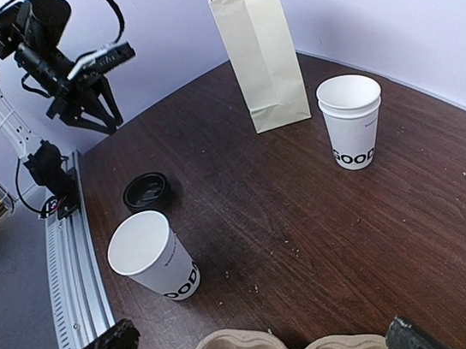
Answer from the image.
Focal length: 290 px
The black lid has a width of three inches.
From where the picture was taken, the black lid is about twenty inches away.
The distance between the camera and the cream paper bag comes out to eighteen inches.
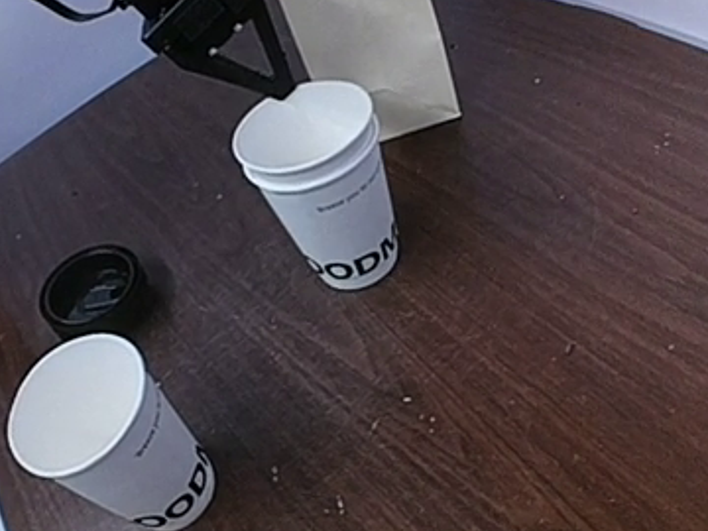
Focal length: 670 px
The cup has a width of three inches.
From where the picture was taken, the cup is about sixteen inches away.
